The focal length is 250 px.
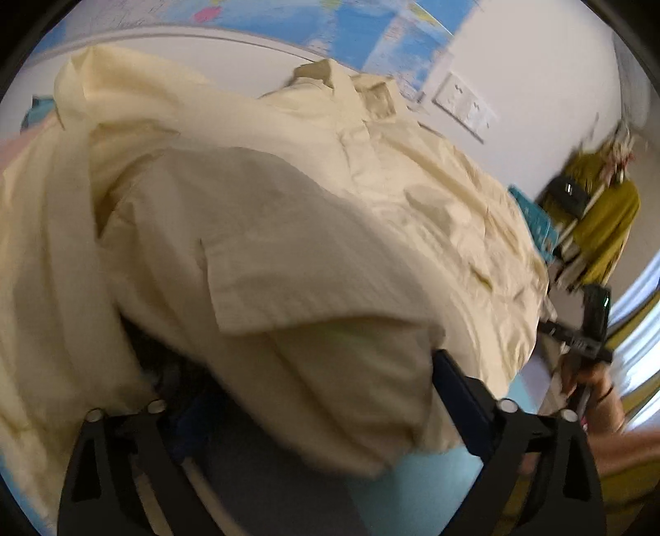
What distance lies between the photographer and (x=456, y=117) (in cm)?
43.4

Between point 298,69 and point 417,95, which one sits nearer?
point 298,69

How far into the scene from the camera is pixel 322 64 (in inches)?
11.31

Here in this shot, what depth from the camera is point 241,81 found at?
10.83 inches

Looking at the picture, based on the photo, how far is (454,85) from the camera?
0.364 metres

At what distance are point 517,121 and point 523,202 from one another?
1.025 feet

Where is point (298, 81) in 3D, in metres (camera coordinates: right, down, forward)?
(-0.048, -0.310, 0.297)

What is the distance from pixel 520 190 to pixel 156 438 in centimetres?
110.4

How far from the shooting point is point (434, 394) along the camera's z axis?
8.9 centimetres

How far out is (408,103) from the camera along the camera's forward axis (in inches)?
15.40

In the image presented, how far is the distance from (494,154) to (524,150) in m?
0.162

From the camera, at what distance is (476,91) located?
37.8 cm

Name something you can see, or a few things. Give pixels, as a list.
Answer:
- light blue cover (433, 474)
- mustard garment (606, 223)
- large cream shirt (314, 231)

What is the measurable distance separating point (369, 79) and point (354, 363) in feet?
1.505

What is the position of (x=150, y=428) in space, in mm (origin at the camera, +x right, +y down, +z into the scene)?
(-49, 39, 48)

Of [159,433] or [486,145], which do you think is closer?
[159,433]

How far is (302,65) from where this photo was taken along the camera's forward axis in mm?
285

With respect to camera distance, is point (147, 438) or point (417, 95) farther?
point (417, 95)
